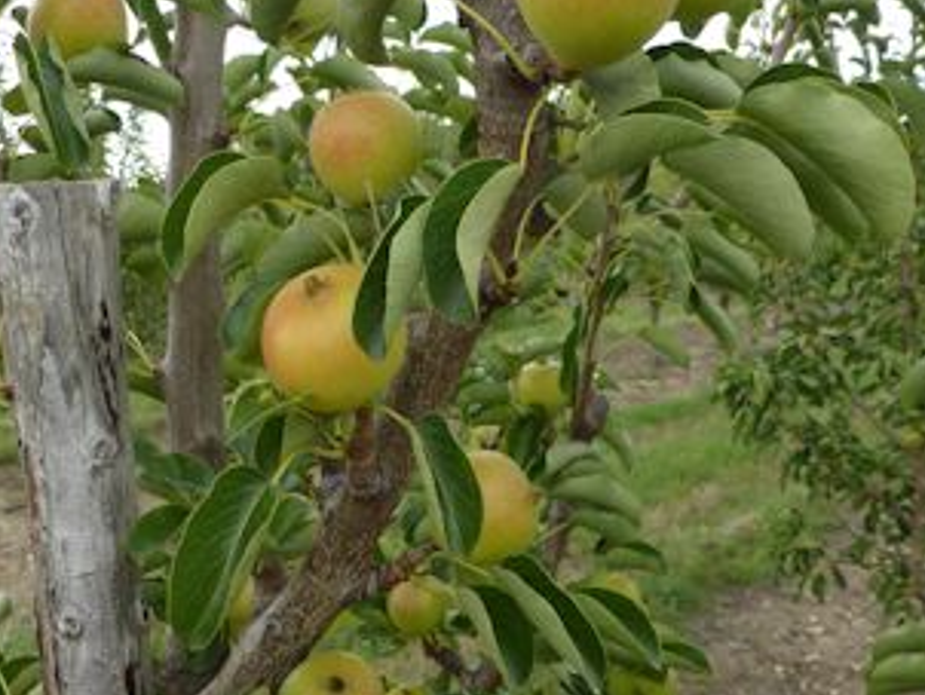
[request] Point (268,641) or the green leaf seen at (218,552), farther from camera?
[reply] point (268,641)
[request] For the log: distance between point (837,145) and the green leaf seen at (218,552)?
[reply] 29.7cm
[request] Which is the far one, point (387,139) or point (837,145)?
[reply] point (387,139)
[request] Find out if point (853,127) is farther than 40cm from the camera
Yes or no?
[reply] yes
[request] How far is it from point (387,139) over to point (853,127)?
[reply] 20.5cm
